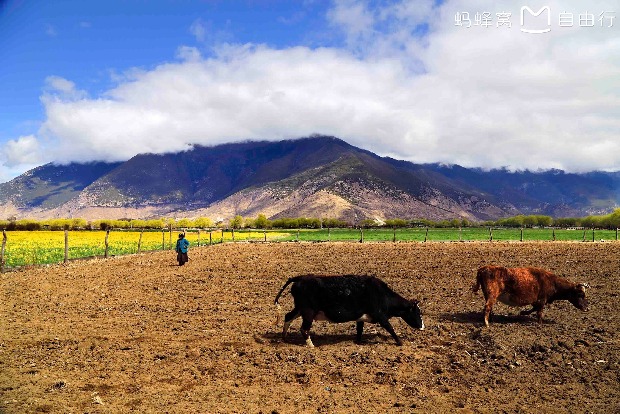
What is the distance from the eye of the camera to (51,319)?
35.5ft

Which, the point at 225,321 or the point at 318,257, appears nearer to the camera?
the point at 225,321

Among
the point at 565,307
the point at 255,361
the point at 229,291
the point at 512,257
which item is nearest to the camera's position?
the point at 255,361

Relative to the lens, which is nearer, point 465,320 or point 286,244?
point 465,320

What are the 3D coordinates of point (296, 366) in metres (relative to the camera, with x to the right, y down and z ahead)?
(-0.27, 3.23, 7.71)

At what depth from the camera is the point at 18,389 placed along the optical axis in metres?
6.41

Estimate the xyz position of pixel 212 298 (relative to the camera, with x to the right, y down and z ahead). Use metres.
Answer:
(-3.62, 3.37, 14.07)

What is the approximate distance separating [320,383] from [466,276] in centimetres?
1278

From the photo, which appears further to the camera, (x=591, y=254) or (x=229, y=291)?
(x=591, y=254)

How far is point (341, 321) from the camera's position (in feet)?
30.4

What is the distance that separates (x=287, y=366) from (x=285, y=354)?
0.60 m

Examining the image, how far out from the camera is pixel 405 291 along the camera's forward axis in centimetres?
1489

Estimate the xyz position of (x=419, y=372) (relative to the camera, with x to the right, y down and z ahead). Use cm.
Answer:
(215, 324, 748)

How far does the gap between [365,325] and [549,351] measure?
4.74 metres

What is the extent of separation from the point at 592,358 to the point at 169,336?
31.0 feet

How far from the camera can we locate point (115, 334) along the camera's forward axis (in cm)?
948

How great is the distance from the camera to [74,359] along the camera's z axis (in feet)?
25.6

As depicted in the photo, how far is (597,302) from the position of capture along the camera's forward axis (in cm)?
1249

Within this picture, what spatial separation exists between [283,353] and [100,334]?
4818 mm

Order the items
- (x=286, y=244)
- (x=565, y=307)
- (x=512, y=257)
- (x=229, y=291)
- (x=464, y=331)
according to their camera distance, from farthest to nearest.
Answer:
(x=286, y=244) > (x=512, y=257) > (x=229, y=291) > (x=565, y=307) > (x=464, y=331)

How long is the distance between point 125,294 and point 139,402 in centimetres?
951

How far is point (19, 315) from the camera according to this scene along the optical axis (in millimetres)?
11055

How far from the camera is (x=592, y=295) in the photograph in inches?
531
